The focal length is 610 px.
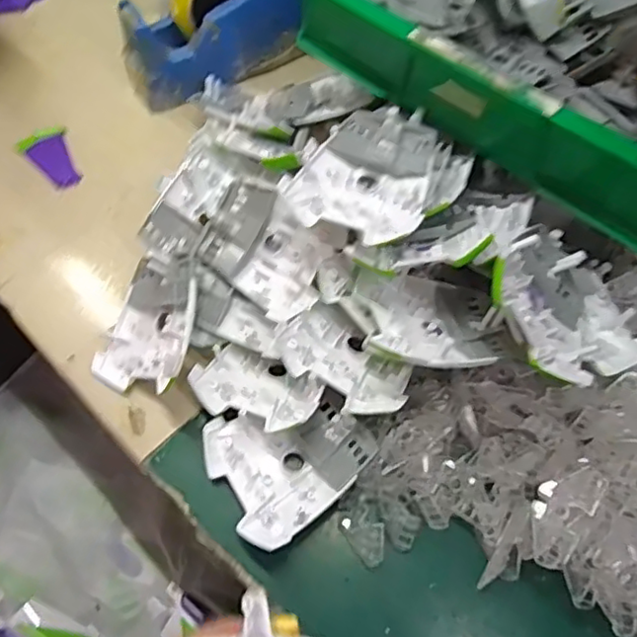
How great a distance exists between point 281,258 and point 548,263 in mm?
198

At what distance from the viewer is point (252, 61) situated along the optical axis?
0.634 meters

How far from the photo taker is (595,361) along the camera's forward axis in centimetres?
45.1

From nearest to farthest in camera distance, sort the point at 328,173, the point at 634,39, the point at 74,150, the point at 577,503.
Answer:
the point at 634,39, the point at 577,503, the point at 328,173, the point at 74,150

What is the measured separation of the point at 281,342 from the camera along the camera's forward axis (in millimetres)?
458

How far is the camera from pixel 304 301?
18.84 inches

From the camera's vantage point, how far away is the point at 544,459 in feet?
1.408

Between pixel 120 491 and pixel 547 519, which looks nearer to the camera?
pixel 547 519

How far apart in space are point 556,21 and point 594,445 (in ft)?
1.006

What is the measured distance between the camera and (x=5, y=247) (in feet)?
1.801

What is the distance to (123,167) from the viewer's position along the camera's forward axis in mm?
591

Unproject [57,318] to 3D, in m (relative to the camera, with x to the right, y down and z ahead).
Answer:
(-0.226, 0.000, 0.515)

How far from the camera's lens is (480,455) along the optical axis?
44.8cm

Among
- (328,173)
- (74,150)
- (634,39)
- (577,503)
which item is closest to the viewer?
(634,39)

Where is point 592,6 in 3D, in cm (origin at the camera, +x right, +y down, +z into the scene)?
(19.7, -22.7, 45.2)

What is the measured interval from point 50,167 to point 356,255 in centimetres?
34.7

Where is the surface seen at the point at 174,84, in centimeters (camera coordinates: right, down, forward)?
(-14.7, -23.9, 60.3)

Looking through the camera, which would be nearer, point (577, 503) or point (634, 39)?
point (634, 39)

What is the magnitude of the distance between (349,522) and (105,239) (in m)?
0.329

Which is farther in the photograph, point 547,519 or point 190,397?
point 190,397

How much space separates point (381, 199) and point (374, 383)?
0.446 ft

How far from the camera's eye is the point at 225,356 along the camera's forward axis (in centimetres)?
49.0

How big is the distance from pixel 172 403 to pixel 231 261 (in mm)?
123
